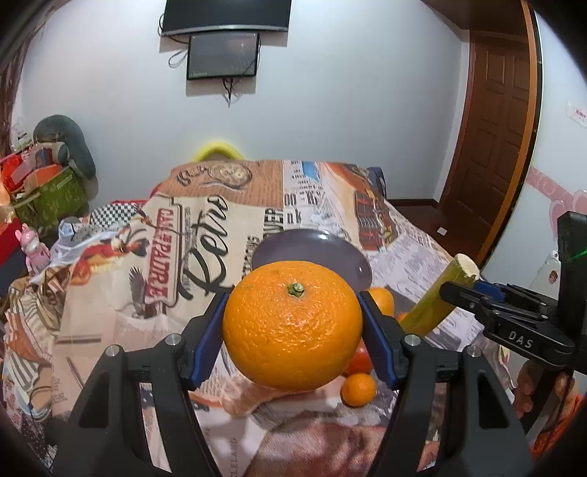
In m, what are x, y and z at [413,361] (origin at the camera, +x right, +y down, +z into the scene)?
(0.041, 0.043, 0.060)

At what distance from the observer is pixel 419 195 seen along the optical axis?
2000 millimetres

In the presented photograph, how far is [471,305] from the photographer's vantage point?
0.441 feet

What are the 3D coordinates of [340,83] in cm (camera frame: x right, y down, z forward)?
(30.3, -99.8, 120.8)

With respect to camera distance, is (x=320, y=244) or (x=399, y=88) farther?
(x=399, y=88)

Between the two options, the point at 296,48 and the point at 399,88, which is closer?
the point at 296,48

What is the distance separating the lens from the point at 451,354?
6.3 cm

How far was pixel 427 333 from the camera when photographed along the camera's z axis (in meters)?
0.190

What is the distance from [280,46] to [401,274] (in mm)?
1369

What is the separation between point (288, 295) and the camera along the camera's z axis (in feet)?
0.292

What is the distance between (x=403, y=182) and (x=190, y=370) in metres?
2.124

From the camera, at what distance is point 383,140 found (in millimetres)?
1539

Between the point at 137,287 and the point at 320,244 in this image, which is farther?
the point at 320,244

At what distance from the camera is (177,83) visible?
949 mm

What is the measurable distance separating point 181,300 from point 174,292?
0.021 m

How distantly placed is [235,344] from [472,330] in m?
0.391

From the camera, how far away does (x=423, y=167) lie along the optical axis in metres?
1.802

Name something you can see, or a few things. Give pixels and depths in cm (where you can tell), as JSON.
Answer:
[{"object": "large orange", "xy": [292, 326], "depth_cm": 8.0}, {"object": "wooden door", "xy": [499, 128]}, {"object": "stalk", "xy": [437, 304], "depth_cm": 17.6}]
